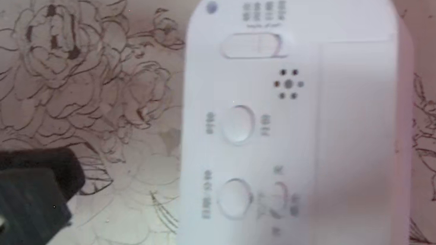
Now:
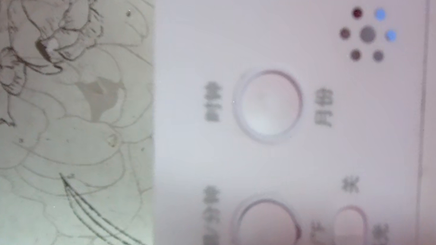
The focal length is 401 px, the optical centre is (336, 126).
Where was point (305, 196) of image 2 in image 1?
[253, 176]
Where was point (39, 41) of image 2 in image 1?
[138, 109]
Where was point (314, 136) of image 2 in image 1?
[260, 141]
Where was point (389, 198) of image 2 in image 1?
[297, 174]
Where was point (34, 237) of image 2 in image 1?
[135, 233]
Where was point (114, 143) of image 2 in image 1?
[179, 169]
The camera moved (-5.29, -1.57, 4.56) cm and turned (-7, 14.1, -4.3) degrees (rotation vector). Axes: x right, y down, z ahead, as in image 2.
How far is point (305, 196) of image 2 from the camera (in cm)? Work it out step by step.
Match in image 1: (253, 176)
Lens distortion: small, but non-square pixels can throw off triangulation
Depth: about 7.5 cm
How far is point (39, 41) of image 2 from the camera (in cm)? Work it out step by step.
Match in image 1: (138, 109)
Lens distortion: small, but non-square pixels can throw off triangulation
Depth: about 12.4 cm
